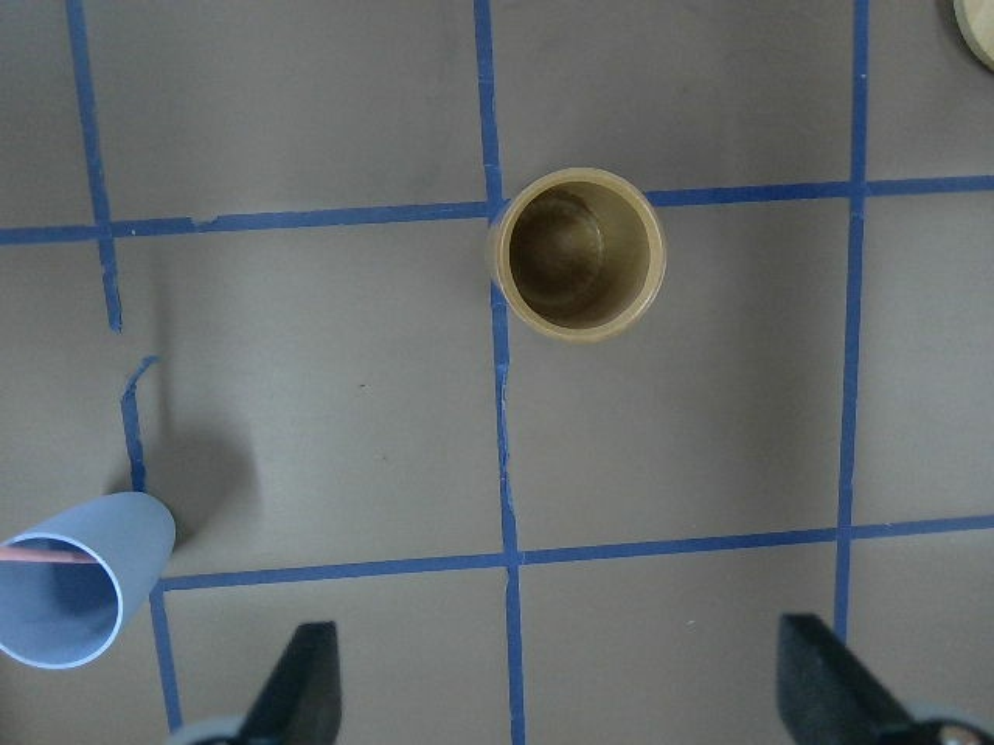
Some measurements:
how far in front of the tool tip is the cup at pixel (78, 598), along the approach 267 millimetres
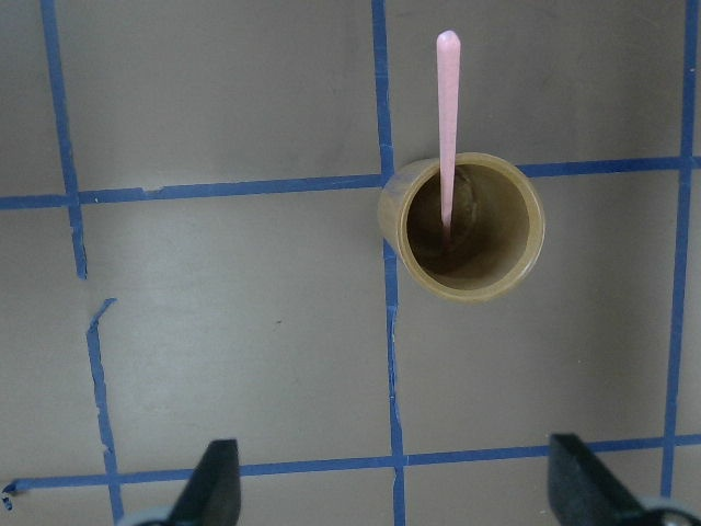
how far in front of the tool tip is the cylinder at pixel (466, 226), along the approach 237 millimetres
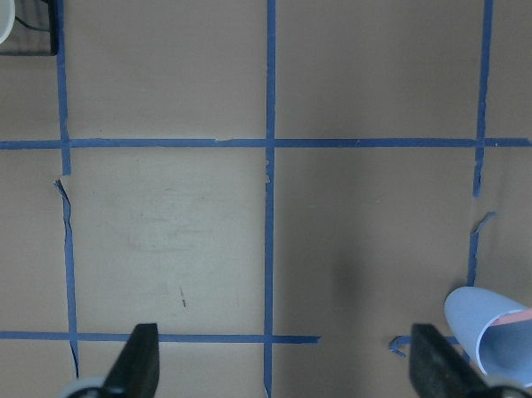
how far in front of the tool tip is the cup at pixel (486, 326), along the approach 219 millimetres
